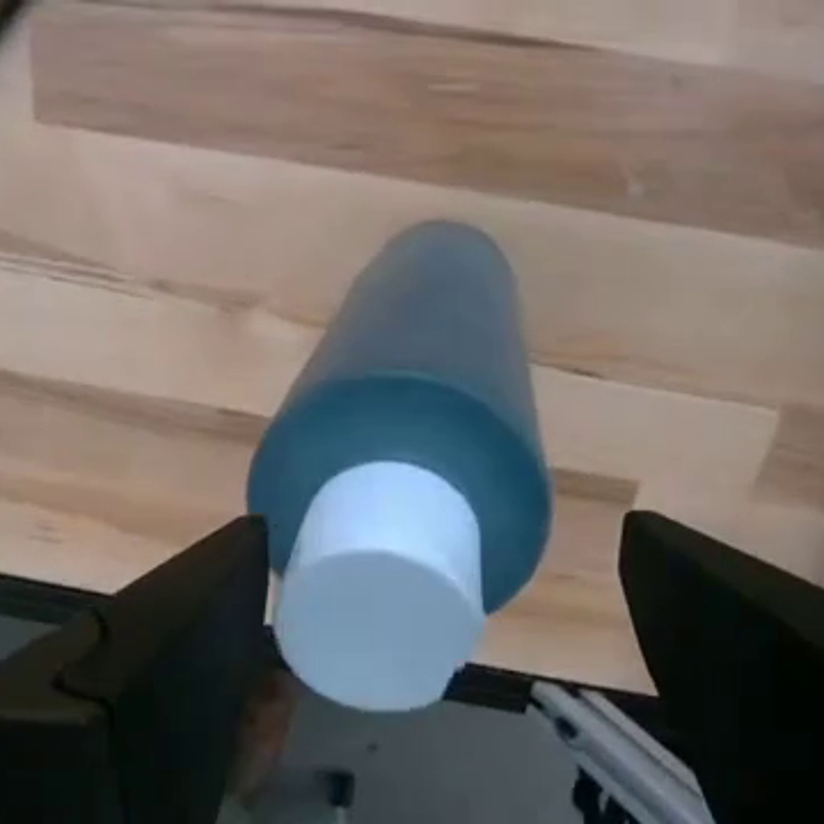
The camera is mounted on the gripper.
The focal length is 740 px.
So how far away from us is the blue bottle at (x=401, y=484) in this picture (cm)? It's about 9.8 cm away.
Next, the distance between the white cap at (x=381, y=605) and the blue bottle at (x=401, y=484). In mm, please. About 17 mm apart.
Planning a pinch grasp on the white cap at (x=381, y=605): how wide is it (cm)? Probably around 2.4 cm.
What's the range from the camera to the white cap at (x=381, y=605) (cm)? 8.8 cm.
